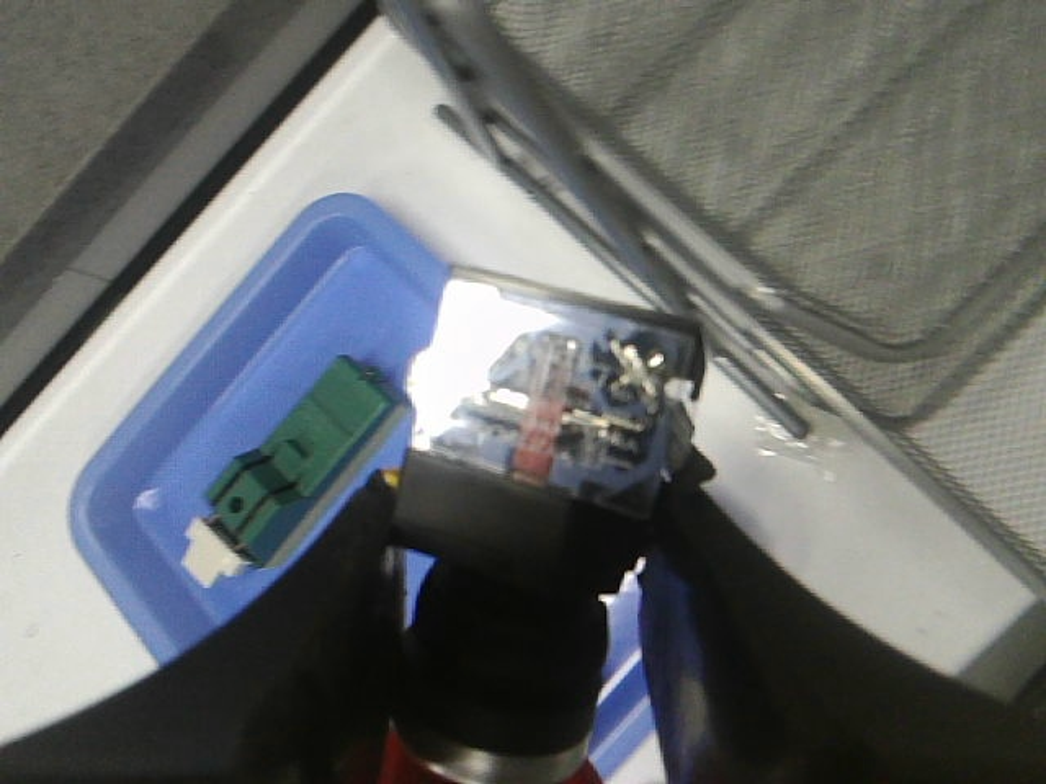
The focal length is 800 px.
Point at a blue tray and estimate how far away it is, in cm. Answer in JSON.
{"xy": [347, 285], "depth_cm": 47.8}
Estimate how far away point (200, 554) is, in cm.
43.0
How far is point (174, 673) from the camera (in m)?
0.069
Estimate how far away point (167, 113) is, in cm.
45.2
